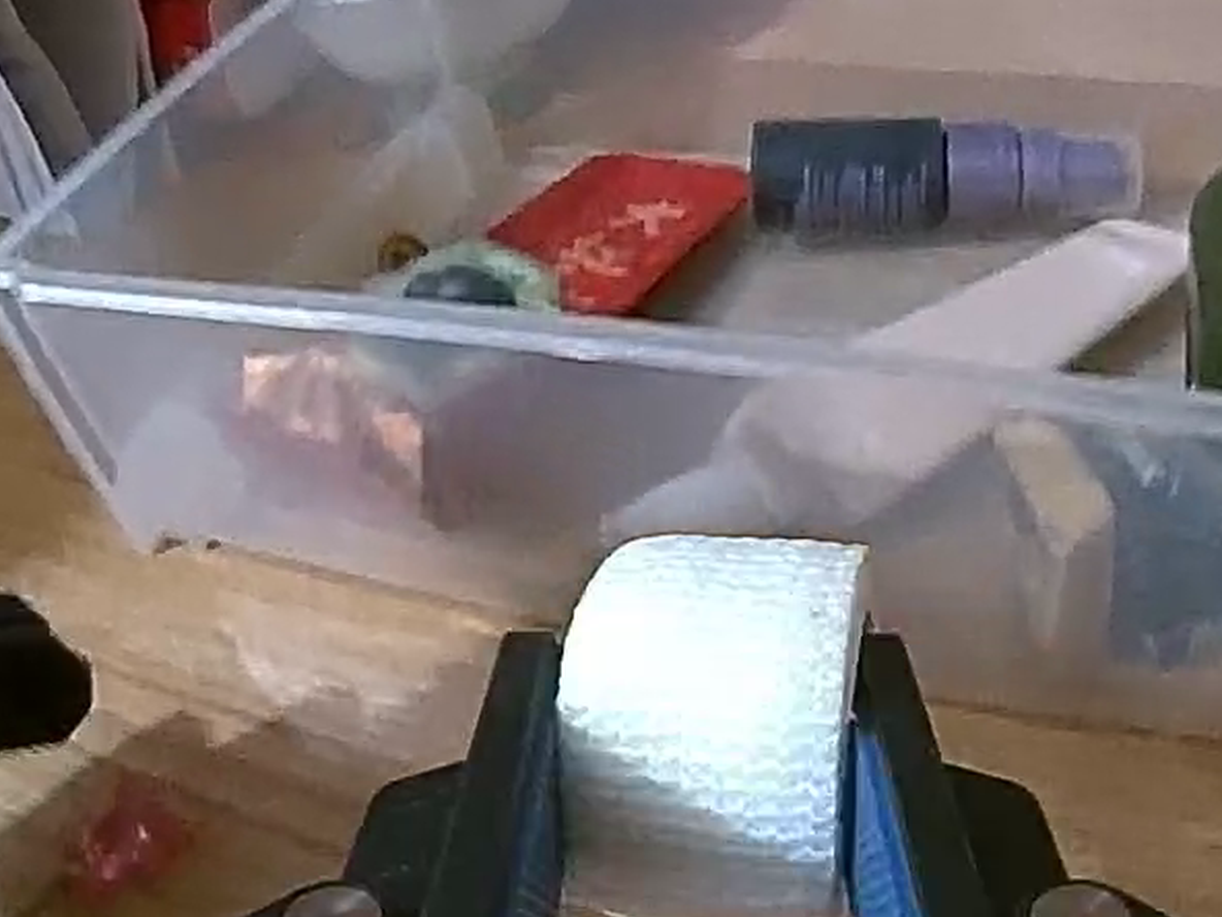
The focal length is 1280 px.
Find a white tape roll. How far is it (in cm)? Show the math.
Pixel: (704, 655)
Opposite edges: (561, 718), (842, 742)
Apparent size = sqrt((842 - 561)^2 + (742 - 718)^2) = 282 px
True size: about 2.4 cm
Distance = focal length * true size / apparent size = 1280 * 2.4 / 282 = 10.9 cm
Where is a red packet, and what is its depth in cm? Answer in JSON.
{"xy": [624, 217], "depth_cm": 30.7}
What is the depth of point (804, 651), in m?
0.106
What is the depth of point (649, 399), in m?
0.174
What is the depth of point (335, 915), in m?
0.078
